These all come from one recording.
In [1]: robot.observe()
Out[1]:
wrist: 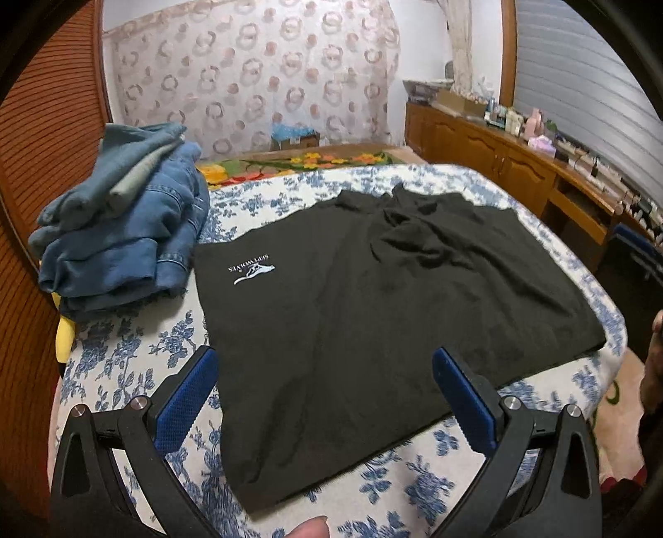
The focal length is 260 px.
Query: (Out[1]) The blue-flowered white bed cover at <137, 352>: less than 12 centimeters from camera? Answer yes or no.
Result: No
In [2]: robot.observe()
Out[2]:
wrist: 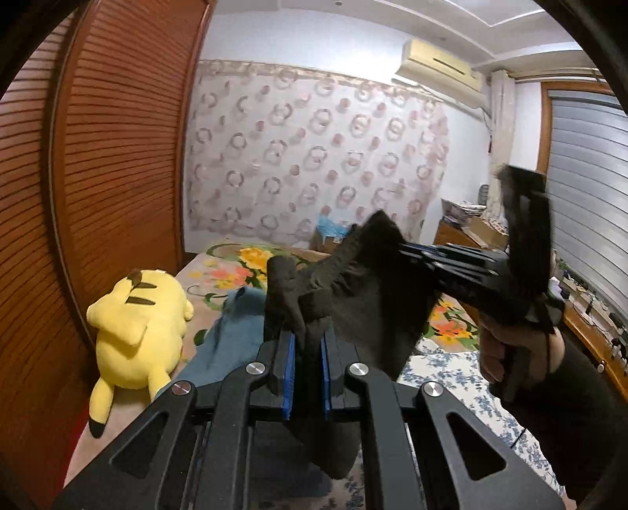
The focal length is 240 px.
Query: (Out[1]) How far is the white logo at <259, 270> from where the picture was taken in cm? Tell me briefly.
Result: Its depth is about 23.2 centimeters.
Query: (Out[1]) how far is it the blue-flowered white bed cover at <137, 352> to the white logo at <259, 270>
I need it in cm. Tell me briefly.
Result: Straight line: 13.8 centimeters.
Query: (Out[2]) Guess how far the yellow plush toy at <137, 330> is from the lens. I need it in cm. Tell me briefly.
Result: Looks like 38.2 centimeters.
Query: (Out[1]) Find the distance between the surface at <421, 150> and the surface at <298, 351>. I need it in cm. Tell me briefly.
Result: Looks like 210.3 centimeters.
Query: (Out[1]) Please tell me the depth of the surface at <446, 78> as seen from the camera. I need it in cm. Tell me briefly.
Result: I'd estimate 153.2 centimeters.
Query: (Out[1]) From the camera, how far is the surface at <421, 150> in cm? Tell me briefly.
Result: Around 178.7 centimeters.
